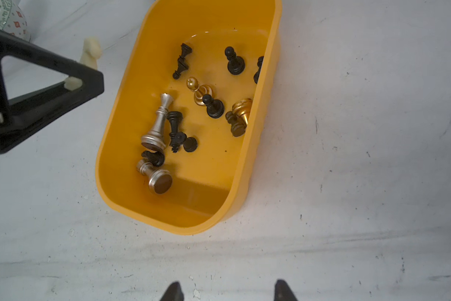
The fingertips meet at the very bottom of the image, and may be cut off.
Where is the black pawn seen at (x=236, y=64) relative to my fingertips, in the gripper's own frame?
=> Right 1.0 cm, then up 4.7 cm, then forward 23.9 cm
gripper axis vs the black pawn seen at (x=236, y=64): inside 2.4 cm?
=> No
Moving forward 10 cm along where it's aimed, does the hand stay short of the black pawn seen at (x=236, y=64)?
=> Yes
